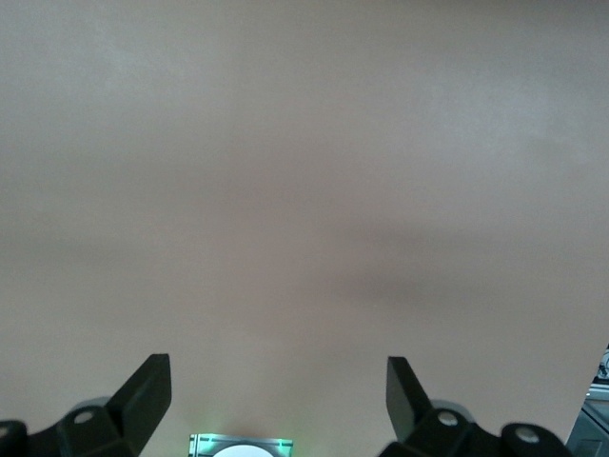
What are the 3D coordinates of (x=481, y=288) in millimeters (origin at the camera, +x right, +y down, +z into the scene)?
(313, 104, 655)

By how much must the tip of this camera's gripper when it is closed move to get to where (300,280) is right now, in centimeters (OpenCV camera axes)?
(-0.1, 2.5, 46.0)

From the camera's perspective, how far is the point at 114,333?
2.043 ft

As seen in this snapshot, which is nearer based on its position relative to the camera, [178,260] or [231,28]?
[231,28]

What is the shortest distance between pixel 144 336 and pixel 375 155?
1.613 ft

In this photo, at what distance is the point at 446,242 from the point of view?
627 millimetres

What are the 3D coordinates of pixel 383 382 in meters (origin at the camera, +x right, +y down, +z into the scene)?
(0.143, 0.287, 0.692)

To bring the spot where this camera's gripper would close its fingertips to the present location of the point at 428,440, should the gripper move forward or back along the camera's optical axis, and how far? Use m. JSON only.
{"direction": "back", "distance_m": 0.069}

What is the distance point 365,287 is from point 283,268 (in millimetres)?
147

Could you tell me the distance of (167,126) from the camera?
54.3 centimetres

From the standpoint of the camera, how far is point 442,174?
596 mm

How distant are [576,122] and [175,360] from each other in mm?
782

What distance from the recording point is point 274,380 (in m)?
0.672

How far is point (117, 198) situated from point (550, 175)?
0.703 metres

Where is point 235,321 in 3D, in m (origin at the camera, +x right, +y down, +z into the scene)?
(-0.123, 0.157, 0.634)

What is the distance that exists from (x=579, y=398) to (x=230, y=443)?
70.2 cm

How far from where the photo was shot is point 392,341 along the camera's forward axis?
669mm

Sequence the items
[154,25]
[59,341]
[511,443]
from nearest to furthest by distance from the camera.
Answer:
[511,443] → [154,25] → [59,341]

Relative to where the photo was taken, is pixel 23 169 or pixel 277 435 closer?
pixel 23 169

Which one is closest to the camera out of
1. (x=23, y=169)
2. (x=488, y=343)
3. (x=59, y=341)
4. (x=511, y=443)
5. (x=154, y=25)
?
(x=511, y=443)

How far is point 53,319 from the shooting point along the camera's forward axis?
0.607m

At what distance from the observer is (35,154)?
21.21 inches

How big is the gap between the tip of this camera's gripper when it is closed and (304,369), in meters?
0.543

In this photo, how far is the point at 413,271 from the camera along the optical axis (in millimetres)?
636

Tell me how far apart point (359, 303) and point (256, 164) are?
0.968 ft

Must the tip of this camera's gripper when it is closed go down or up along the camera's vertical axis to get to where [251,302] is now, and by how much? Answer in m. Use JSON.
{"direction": "down", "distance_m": 0.063}

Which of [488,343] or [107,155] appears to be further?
[488,343]
